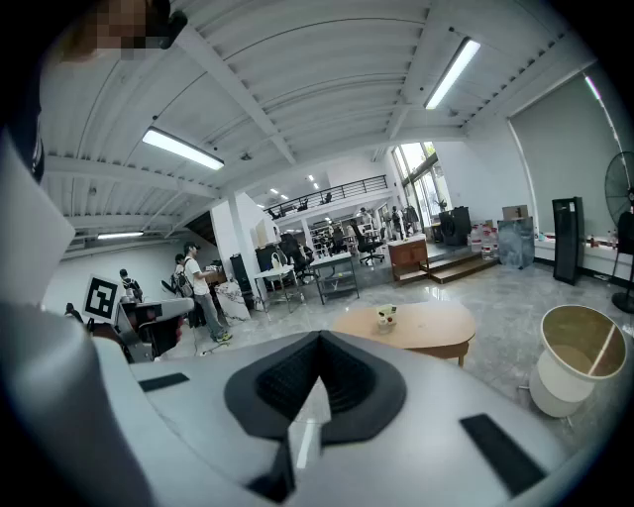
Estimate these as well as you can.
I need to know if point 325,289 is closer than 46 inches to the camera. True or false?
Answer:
false
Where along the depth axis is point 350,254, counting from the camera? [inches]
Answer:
98.7 inches
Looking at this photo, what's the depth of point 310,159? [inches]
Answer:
100.7 inches
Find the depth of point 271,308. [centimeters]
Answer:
303.7 centimeters
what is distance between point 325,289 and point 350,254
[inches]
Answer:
34.2 inches
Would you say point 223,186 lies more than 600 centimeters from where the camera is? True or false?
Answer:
false
